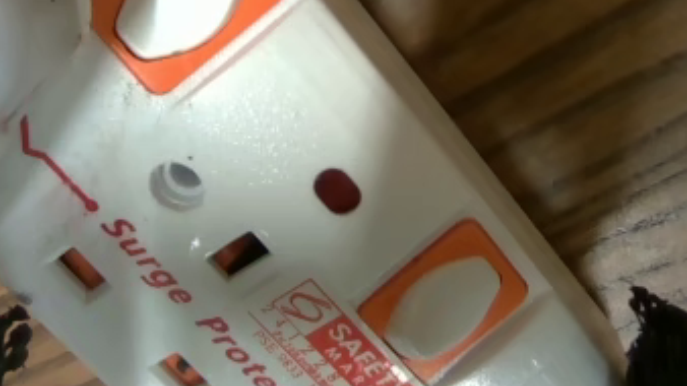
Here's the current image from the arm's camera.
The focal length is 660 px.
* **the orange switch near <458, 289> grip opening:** 2 centimetres
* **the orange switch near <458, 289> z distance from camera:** 9 centimetres
